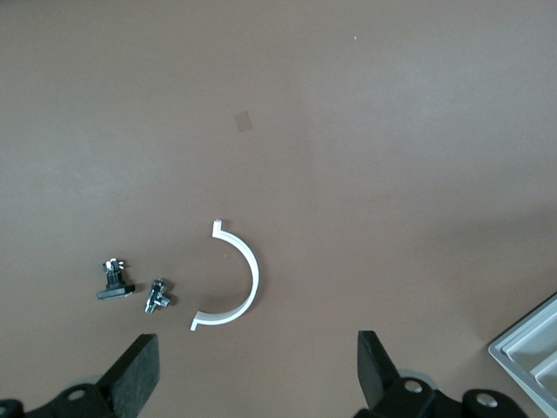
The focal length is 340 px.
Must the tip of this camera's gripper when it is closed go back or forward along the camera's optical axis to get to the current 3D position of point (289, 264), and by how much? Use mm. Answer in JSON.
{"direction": "forward", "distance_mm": 413}

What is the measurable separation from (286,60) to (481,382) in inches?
25.32

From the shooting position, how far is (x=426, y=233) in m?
0.56

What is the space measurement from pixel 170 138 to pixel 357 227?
1.128ft

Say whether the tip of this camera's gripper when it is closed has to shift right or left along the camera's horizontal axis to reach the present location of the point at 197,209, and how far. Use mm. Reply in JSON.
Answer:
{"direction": "left", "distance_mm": 131}

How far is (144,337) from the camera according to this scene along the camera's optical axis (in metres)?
0.14

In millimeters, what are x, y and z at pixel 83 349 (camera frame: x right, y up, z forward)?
(-365, -253, 619)

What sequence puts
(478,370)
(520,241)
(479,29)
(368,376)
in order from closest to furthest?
(368,376) → (479,29) → (520,241) → (478,370)

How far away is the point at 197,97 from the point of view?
0.55 m

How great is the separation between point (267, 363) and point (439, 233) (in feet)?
1.23

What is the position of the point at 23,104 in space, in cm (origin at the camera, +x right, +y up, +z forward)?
(-43.2, 18.0, 55.9)

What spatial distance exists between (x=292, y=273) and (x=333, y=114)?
0.27 meters

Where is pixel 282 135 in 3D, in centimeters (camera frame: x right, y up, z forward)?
(0.2, 12.5, 54.8)

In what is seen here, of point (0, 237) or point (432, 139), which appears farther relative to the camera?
point (0, 237)

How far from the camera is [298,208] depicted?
0.56 m

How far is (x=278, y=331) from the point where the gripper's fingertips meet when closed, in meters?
0.46

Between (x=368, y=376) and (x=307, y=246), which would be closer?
(x=368, y=376)

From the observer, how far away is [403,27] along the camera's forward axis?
51.5 centimetres

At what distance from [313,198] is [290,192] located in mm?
41

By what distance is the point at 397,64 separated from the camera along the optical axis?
1.717 feet

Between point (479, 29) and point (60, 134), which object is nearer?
point (479, 29)

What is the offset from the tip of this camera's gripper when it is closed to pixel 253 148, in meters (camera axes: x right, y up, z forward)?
(-0.035, 0.167, 0.389)

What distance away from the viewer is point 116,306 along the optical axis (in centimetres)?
60.3

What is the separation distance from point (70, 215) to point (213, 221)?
9.98 inches

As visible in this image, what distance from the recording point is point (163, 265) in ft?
1.93

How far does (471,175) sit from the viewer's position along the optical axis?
54.0cm

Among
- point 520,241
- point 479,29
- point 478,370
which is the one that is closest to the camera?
point 479,29
